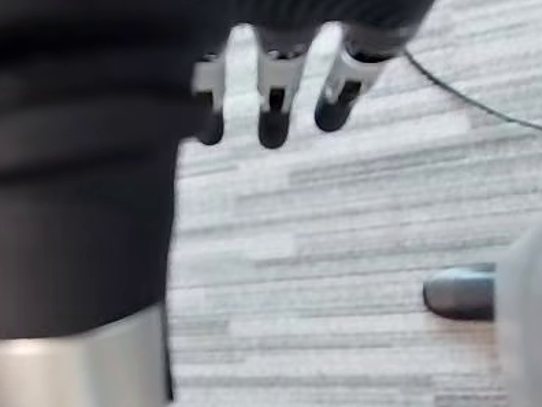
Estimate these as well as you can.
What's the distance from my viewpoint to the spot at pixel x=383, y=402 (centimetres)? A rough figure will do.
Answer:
55 cm
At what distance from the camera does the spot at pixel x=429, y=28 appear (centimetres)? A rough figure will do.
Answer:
67 cm
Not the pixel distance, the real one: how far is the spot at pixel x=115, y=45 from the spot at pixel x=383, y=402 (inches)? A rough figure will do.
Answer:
23 in
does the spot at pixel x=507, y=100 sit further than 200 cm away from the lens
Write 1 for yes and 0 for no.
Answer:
0
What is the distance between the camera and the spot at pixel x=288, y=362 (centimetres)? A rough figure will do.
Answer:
58 cm
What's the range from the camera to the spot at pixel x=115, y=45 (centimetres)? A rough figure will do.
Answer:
5 cm
